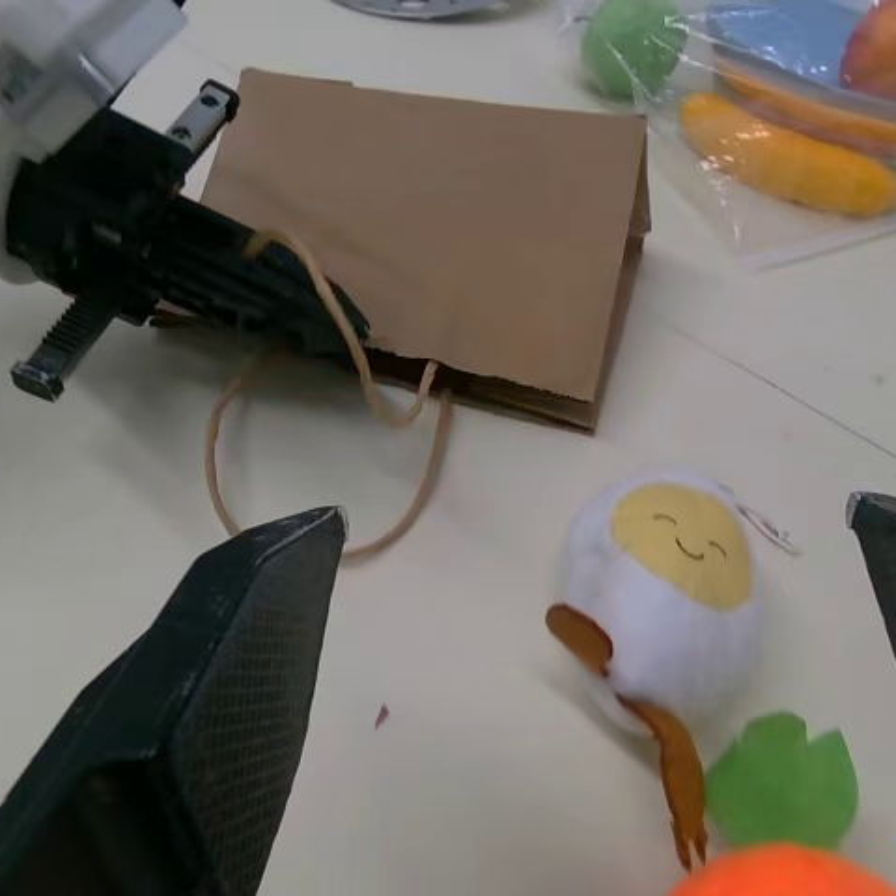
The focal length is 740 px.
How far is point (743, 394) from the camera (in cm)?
33.4
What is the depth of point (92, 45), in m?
0.178
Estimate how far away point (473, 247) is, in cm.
31.1
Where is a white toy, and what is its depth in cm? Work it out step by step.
Location: (658, 615)
Opposite edges: (548, 630), (741, 684)
Span in the image = √((741 − 548)² + (684 − 630)²) = 200 px
Actual span ≈ 5.4 cm
Depth = focal length × actual span / span in the image = 740 × 5.4 / 200 = 20.0 cm
